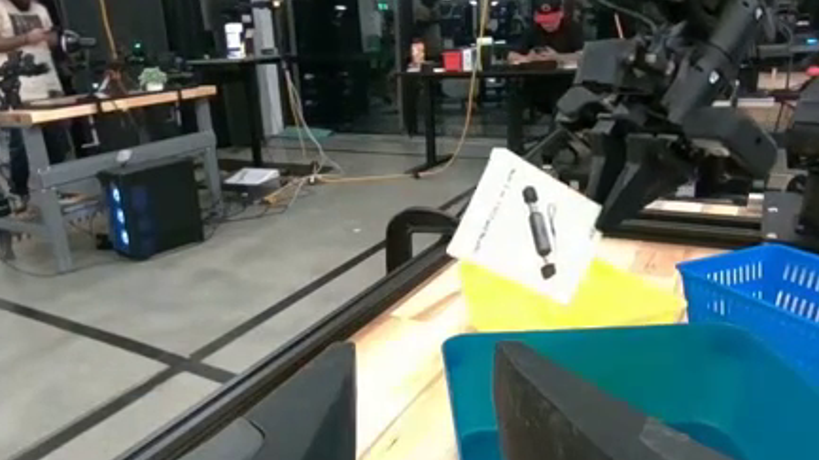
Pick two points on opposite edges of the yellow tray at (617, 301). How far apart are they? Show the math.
Physical size ≈ 17.3 cm
Opposite edges: (464, 296), (676, 293)
Size in the image = √((676 - 464)² + (296 - 293)²) = 212 px
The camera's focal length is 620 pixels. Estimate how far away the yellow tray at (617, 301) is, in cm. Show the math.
Depth = focal length · physical size / size in the image = 620 · 17.3 / 212 = 50.6 cm
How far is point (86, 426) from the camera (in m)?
1.822
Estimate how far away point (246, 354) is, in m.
2.178
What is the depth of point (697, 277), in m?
0.474
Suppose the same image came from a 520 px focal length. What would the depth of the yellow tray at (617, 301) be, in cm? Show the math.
Depth = focal length · physical size / size in the image = 520 · 17.3 / 212 = 42.4 cm
